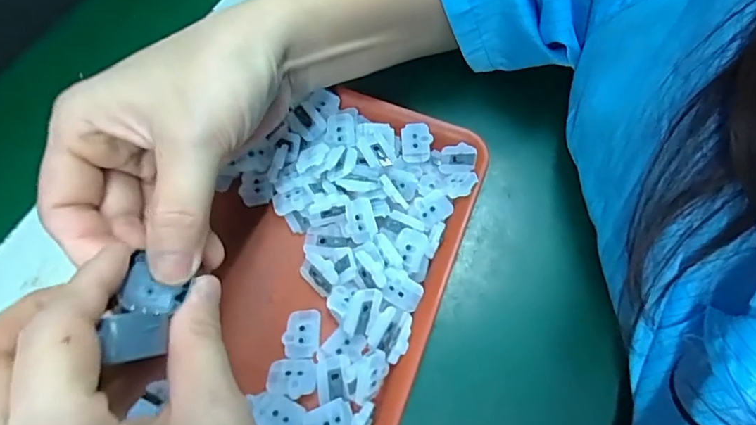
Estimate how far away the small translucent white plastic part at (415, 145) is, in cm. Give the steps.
Edges: (417, 122), (417, 163)
True span ≈ 2.3 cm
Apparent span = 163 - 122 = 41 px
Focal length ≈ 500 px
Depth = focal length * true span / apparent span = 500 * 2.3 / 41 = 28.0 cm
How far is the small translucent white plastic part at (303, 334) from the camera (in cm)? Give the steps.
Edges: (302, 310), (301, 358)
True span ≈ 2.3 cm
Apparent span = sqrt((302 - 301)^2 + (358 - 310)^2) = 48 px
Depth = focal length * true span / apparent span = 500 * 2.3 / 48 = 24.0 cm
